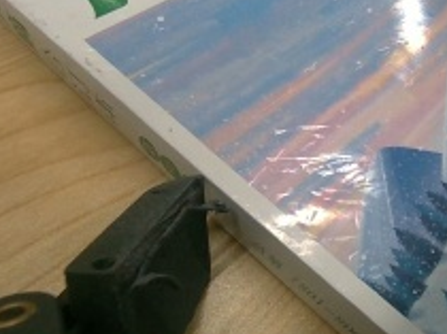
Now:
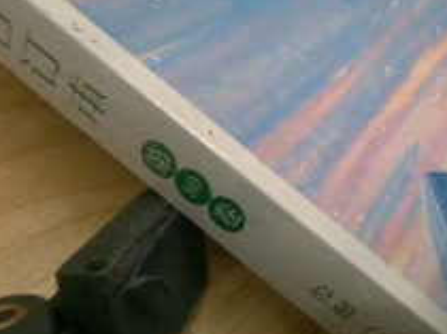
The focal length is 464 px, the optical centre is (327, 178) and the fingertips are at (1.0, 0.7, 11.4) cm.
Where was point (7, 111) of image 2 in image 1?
[29, 87]
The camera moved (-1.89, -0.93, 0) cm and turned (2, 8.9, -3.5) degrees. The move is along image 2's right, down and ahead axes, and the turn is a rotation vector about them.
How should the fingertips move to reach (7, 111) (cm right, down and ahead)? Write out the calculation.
In image 1: (29, 87)
Lens distortion: small
With the camera's turn undone = (29, 87) rotated by (-2, -8.9, 3.5) degrees = (-75, 71)
Shift in x = -75 - 7 = -82 px
Pixels from centre = -75 - 327 = -402 px
Depth = (focal length · move right - pixels from centre · move ahead) / shift = (464 · (-1.89) - (-402) · 0) / (-82) = (-876.96 - 0) / (-82) = -876.96 / (-82) = 10.7 cm
Right of the camera = (x - centre x) · depth / focal length = (7 - 327) · 10.7 / 464 = -7.4 cm
Down from the camera = (y - centre y) · depth / focal length = (111 - 178) · 10.7 / 464 = -1.5 cm
From the fingertips = (right, down, depth) - fingertips = (-7.4, -1.5, 10.7) - (1.0, 0.7, 11.4) = (-8.4, -2.2, -0.7) cm
Between the fingers? no
